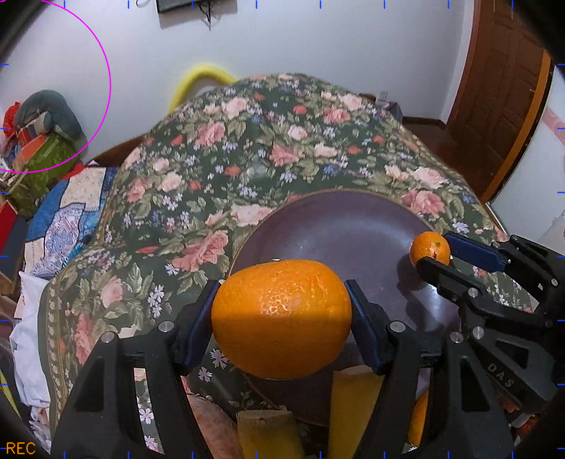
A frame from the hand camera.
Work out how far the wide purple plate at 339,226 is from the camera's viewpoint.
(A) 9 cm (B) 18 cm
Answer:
B
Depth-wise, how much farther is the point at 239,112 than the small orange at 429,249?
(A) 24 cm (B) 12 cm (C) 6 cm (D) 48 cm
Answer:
A
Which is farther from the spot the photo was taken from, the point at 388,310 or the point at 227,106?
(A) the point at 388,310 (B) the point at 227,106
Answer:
B
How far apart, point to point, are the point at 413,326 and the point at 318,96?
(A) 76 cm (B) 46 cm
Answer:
B
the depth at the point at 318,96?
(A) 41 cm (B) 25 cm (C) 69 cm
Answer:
A
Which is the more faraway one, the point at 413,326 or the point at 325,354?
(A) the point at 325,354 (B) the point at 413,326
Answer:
B
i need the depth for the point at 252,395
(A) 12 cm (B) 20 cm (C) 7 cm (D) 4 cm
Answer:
A
